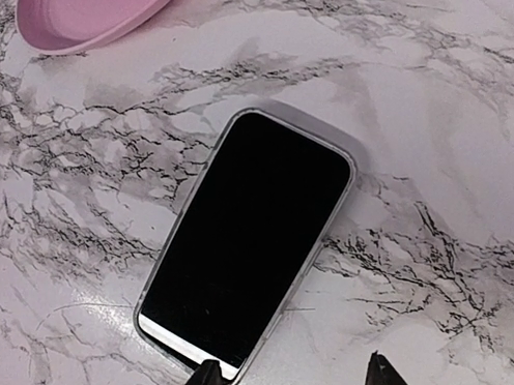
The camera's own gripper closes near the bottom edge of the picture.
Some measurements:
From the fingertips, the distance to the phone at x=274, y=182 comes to 0.109 m.
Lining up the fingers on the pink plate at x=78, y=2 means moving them 0.176 m left and 0.132 m up.
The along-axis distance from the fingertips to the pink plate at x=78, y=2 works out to 0.219 m.
